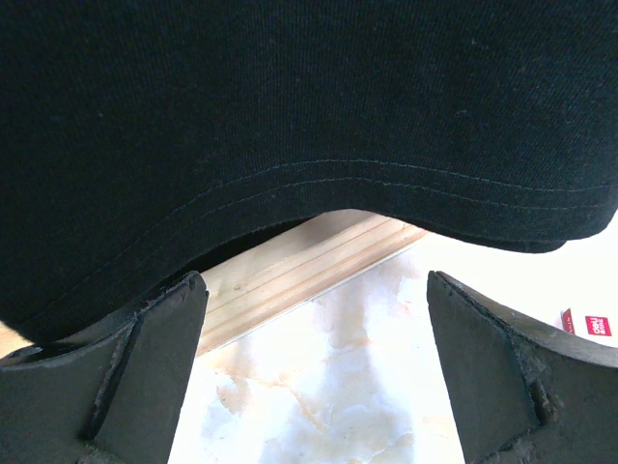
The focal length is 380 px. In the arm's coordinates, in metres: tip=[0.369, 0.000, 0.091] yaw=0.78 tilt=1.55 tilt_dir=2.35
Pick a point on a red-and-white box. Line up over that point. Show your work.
Red-and-white box: at (593, 326)
Where the gripper would land: (335, 354)
Offset right in the image ≈ 0.134 m
Offset up in the image ≈ 0.004 m
Image right, in the arm's axes = (cos(yaw), sin(yaw)) = (cos(0.78), sin(0.78)) = (0.711, 0.703)
Image up, in the arm's axes = (-sin(yaw), cos(yaw)) = (-0.703, 0.711)
Move = offset right × image right + offset up × image up = 0.134 × (0.711, 0.703) + 0.004 × (-0.703, 0.711) = (0.092, 0.097) m
New position = tip + move = (0.369, 0.000) + (0.092, 0.097) = (0.461, 0.097) m
Distance to move = √(0.092² + 0.097²) = 0.134 m
Lined up already (within 0.02 m)? 0.134 ≥ 0.02, so no
